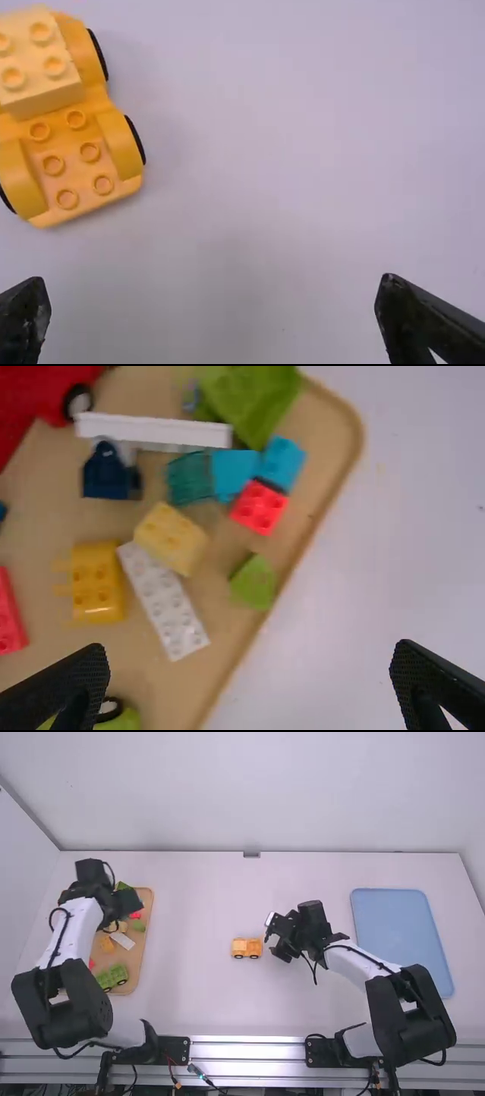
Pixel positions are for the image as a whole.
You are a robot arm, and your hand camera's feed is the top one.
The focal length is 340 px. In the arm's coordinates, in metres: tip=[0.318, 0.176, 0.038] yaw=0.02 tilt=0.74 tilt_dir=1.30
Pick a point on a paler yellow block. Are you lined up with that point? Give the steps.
Paler yellow block: pixel (28, 61)
Going straight down, the gripper lands at: (175, 279)
Error right in the picture ≈ -0.067 m
Error up in the picture ≈ 0.087 m
Picture right, in the arm's axes = (cos(yaw), sin(yaw)) = (cos(0.02), sin(0.02)) = (1.000, 0.020)
Picture up, in the arm's axes = (-sin(yaw), cos(yaw)) = (-0.020, 1.000)
Move = error right × picture right + error up × picture up = -0.067 × (1.000, 0.020) + 0.087 × (-0.020, 1.000) = (-0.069, 0.086) m
New position = tip + move = (0.318, 0.176) + (-0.069, 0.086) = (0.249, 0.262) m
Length of the move = √((-0.069)² + 0.086²) = 0.110 m
Lined up (within 0.02 m)? 0.110 ≥ 0.02, so no
